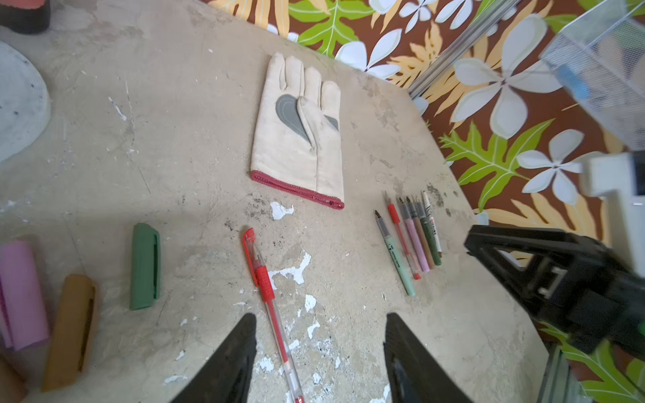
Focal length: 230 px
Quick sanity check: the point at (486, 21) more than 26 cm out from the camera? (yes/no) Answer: Yes.
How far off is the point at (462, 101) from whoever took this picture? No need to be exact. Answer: About 65 cm.
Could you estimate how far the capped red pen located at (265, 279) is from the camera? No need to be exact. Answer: About 21 cm.
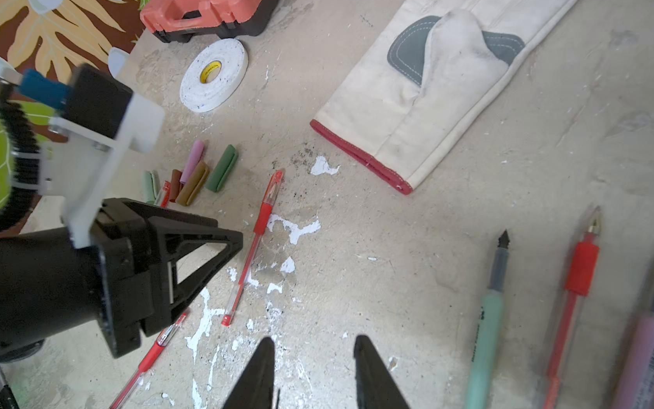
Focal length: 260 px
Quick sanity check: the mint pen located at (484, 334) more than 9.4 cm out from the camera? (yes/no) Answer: Yes.
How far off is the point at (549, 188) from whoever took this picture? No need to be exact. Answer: About 19 cm.
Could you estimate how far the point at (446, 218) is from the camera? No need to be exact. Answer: About 21 cm.
